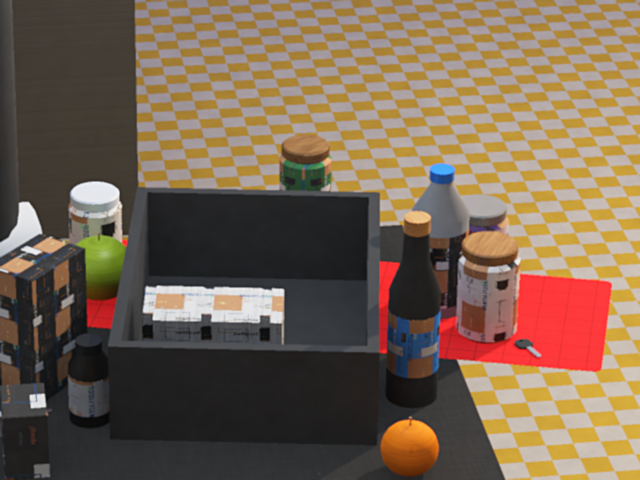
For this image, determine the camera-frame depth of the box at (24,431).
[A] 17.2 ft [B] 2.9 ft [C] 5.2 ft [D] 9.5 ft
[D] 9.5 ft
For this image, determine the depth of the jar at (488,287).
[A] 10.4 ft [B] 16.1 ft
[A] 10.4 ft
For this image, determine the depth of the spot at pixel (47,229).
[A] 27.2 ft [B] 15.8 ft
[B] 15.8 ft
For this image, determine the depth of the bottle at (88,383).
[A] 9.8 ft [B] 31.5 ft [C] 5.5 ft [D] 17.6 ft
[A] 9.8 ft
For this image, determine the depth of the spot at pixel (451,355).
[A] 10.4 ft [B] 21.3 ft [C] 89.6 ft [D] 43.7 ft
[A] 10.4 ft
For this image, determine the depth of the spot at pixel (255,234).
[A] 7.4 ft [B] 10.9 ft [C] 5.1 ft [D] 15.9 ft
[B] 10.9 ft
